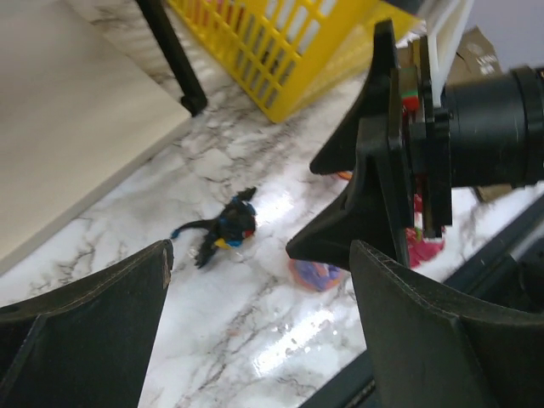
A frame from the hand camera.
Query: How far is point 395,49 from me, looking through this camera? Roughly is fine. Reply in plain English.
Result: Point 395,49 sits about 197mm away.
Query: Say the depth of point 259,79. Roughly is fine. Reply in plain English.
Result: It's about 367mm away.
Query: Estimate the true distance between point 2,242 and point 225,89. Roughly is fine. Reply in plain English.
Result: About 277mm apart.
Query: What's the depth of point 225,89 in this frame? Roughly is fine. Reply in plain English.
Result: Looks like 410mm.
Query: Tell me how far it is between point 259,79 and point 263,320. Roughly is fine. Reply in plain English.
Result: Approximately 257mm.
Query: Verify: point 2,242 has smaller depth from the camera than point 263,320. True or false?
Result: true
